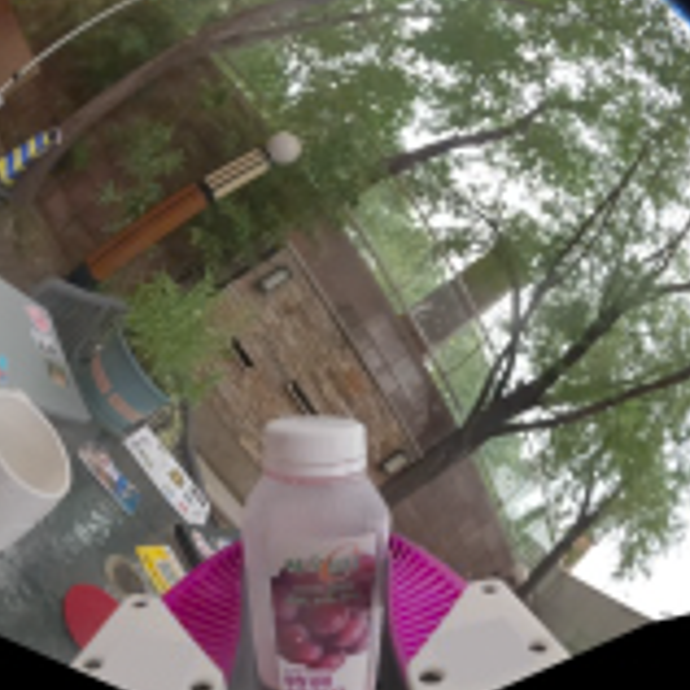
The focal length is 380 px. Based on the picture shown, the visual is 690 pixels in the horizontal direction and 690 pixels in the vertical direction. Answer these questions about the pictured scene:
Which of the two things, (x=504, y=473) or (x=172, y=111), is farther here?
(x=504, y=473)

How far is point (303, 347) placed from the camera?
3345mm

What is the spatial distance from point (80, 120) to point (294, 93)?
1847mm

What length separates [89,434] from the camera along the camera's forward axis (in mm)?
437

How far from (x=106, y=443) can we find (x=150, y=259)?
2434 millimetres

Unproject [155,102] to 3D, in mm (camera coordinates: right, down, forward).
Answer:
(-1504, -2103, 2400)

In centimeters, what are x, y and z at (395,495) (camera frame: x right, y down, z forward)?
(56.2, 159.6, 384.8)

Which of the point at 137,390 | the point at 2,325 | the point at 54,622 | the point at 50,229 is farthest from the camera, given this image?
the point at 50,229

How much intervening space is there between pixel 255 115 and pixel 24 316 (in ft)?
9.558

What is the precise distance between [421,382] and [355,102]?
2.766m

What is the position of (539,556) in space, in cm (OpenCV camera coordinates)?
(312.4, 314.8, 466.8)

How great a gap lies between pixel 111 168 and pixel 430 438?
4.073m

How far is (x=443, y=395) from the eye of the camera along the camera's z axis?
3.956 m

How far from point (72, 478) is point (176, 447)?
0.440m

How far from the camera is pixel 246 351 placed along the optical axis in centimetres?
318.7

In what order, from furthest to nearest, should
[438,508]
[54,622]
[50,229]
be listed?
[438,508], [50,229], [54,622]

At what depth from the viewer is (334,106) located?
9.084 feet

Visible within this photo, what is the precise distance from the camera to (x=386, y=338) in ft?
11.975

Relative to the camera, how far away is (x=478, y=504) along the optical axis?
4409mm

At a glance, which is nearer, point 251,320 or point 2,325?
point 2,325

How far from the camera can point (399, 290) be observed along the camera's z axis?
142.42 inches

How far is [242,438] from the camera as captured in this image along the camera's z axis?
325.5cm

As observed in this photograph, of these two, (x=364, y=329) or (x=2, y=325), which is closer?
(x=2, y=325)
